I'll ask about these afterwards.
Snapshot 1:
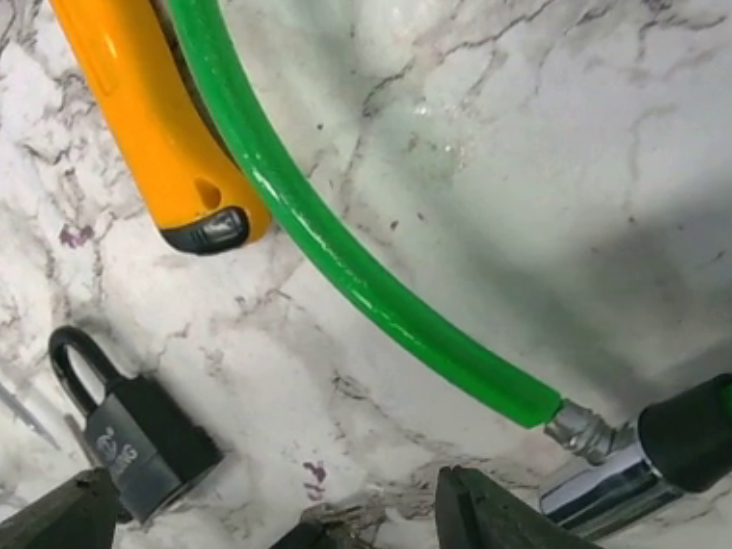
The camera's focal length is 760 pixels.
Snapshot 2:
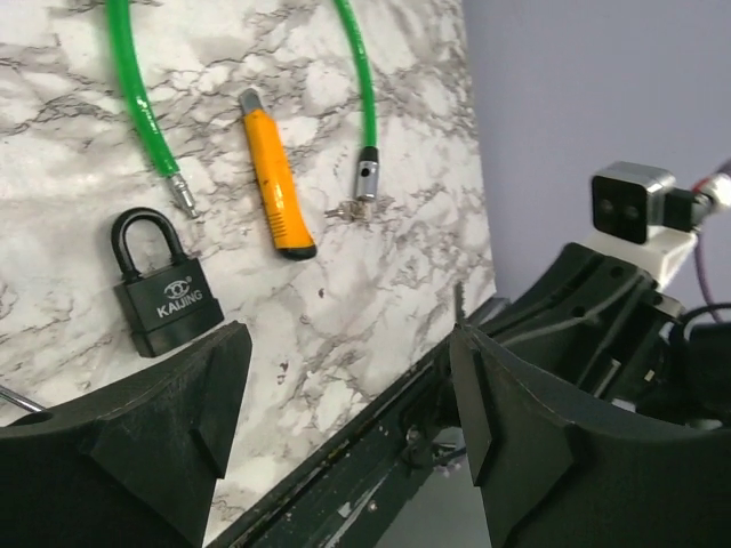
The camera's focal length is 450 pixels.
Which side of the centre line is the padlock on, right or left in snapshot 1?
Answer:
left
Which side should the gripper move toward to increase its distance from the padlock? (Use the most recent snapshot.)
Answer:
right
